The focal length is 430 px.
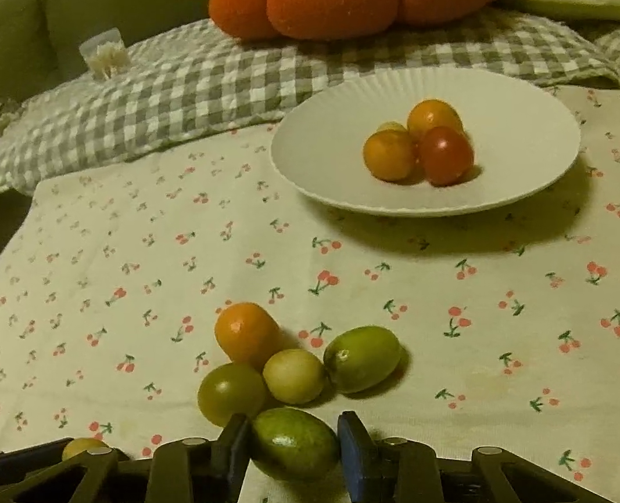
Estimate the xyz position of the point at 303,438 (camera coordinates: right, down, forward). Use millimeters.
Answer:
(-2, 53, 116)

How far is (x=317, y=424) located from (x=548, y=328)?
0.411 feet

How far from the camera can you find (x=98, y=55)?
0.580 meters

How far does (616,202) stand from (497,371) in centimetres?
15.8

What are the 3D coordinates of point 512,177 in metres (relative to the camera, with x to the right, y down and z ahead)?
(0.123, -0.049, 0.242)

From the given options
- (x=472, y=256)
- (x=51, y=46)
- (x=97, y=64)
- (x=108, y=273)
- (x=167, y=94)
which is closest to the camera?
(x=472, y=256)

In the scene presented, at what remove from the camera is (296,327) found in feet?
0.722

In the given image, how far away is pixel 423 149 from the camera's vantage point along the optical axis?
0.267 m

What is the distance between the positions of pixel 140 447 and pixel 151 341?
0.231 ft

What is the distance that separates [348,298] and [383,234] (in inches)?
1.98

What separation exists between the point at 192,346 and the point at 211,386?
58 millimetres

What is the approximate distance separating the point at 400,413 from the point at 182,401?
10.7cm

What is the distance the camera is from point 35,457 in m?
0.145

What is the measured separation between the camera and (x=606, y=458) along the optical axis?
0.126 meters

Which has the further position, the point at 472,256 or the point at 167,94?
the point at 167,94

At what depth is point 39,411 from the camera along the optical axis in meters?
0.219

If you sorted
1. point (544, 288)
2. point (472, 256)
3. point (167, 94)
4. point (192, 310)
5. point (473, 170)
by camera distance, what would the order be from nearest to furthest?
point (544, 288) < point (472, 256) < point (192, 310) < point (473, 170) < point (167, 94)

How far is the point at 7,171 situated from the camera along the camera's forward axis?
1.683 ft

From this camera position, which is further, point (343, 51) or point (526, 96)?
point (343, 51)

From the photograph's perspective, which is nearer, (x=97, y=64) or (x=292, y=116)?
(x=292, y=116)

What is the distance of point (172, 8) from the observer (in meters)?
0.825

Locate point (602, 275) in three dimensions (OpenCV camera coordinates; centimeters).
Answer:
(15.5, 0.7, 19.3)

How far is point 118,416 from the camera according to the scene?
203mm
